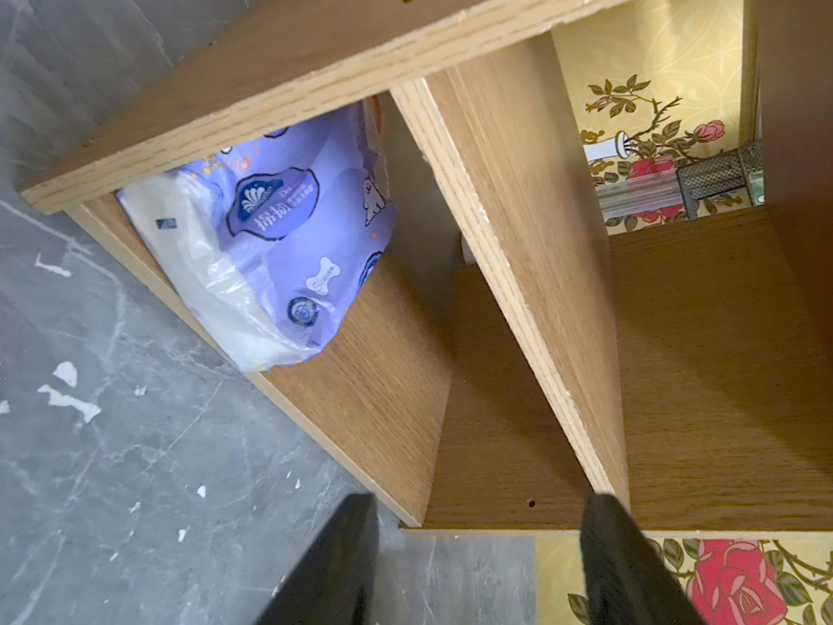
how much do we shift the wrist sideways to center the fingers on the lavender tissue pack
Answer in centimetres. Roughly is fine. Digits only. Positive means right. -8
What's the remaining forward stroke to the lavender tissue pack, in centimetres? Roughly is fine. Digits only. 13
